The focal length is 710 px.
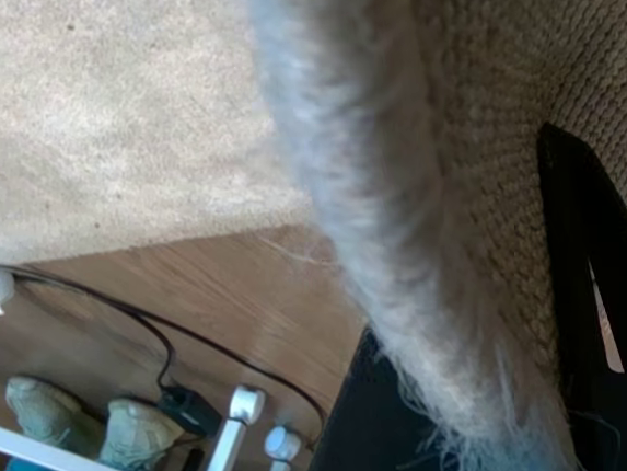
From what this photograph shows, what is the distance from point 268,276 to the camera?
642 mm

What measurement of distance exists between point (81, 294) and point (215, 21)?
515 mm

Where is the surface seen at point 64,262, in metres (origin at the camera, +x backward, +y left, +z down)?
(-0.760, 0.239, 0.025)

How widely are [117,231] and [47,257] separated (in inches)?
5.69

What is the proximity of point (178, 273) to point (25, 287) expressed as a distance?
253 millimetres

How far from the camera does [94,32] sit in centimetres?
42.7

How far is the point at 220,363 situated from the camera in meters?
0.88

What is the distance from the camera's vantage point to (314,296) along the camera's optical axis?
643 millimetres

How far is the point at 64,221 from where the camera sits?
2.176 ft

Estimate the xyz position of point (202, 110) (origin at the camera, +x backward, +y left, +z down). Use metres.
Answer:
(-0.456, 0.065, -0.078)

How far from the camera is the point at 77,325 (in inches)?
36.72

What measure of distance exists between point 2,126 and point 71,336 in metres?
0.47

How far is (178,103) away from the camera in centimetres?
45.7

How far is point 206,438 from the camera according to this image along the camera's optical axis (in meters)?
1.10

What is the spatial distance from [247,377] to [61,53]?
52.5cm

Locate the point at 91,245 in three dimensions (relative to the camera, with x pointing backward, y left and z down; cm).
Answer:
(-69.3, 19.5, 0.8)

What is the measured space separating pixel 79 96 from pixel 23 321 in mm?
569

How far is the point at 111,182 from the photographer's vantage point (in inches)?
22.53

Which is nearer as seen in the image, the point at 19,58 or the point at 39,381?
the point at 19,58
